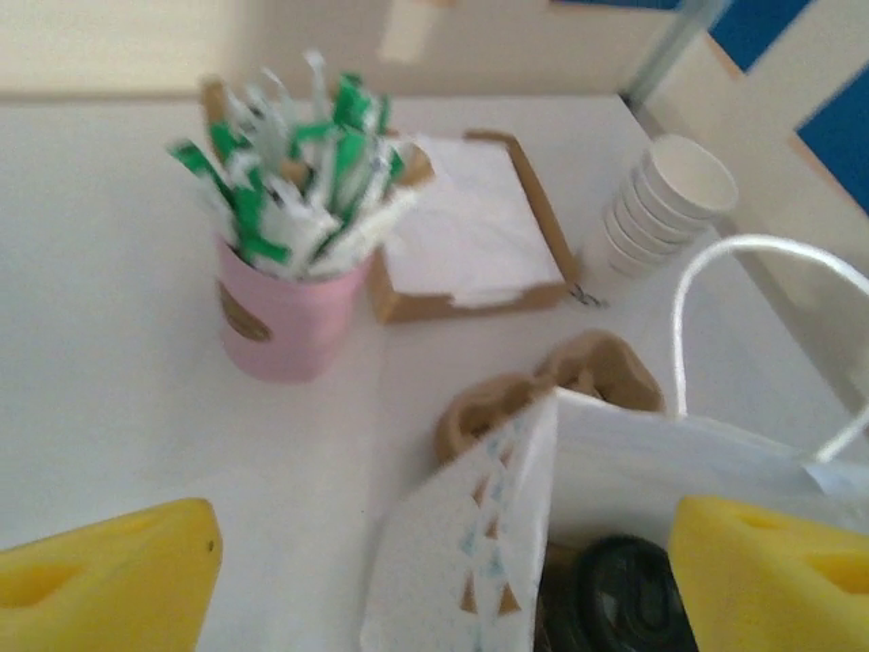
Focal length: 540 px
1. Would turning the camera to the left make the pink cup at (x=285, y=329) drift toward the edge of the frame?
no
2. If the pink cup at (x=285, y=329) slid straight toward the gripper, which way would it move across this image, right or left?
right
